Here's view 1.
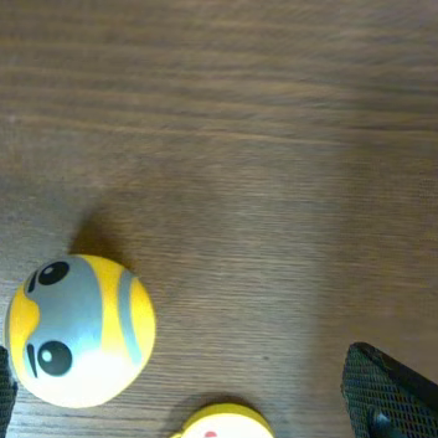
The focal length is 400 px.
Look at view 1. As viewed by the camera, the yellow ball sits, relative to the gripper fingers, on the left.
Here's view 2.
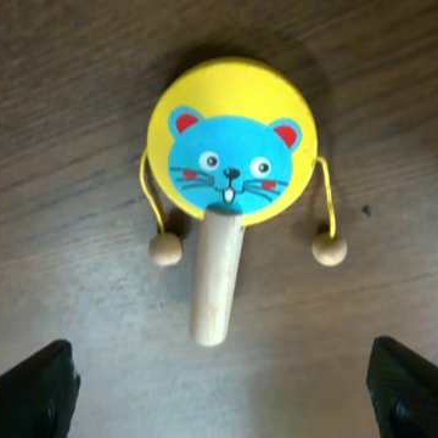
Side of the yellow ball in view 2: right.
